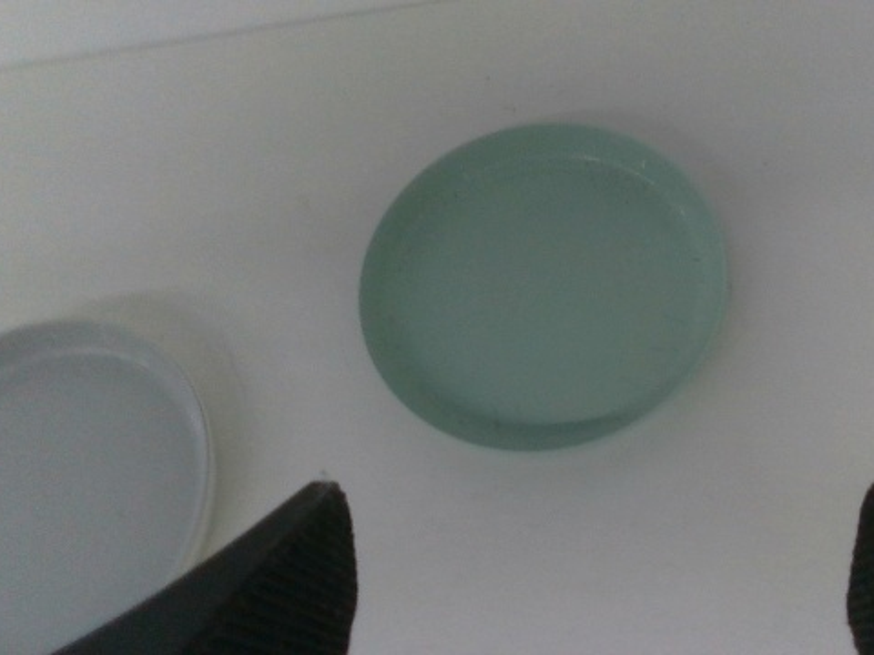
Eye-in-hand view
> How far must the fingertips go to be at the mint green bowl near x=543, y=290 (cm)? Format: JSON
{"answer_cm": 31.3}
